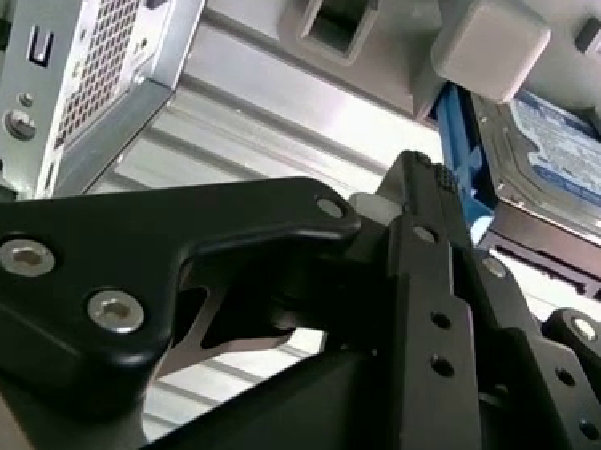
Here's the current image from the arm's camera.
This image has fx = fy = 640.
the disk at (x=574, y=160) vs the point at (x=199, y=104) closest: the disk at (x=574, y=160)
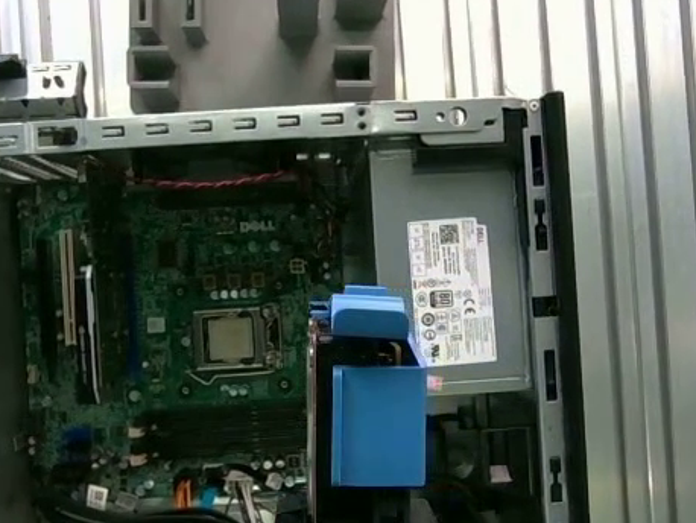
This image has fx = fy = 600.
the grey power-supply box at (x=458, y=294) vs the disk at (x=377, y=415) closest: the disk
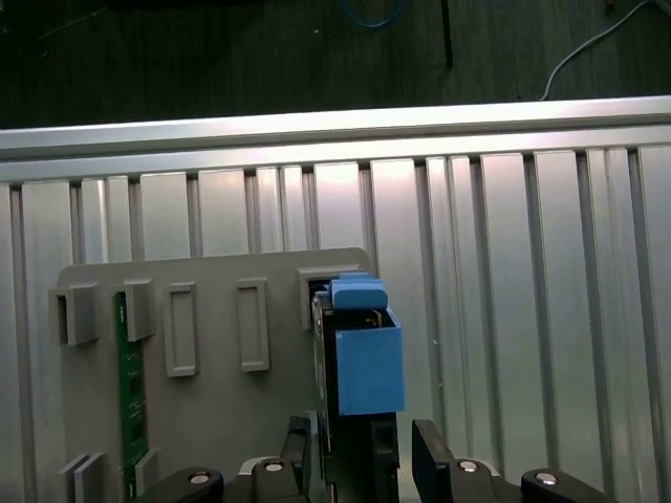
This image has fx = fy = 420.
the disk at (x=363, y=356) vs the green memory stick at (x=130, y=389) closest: the disk
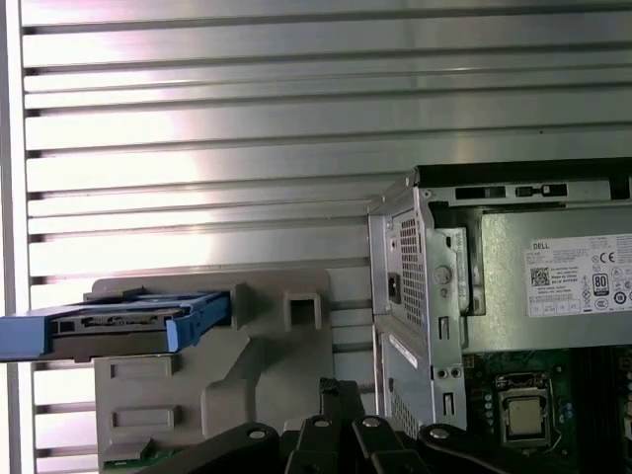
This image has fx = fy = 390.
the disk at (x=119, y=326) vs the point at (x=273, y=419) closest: the disk at (x=119, y=326)
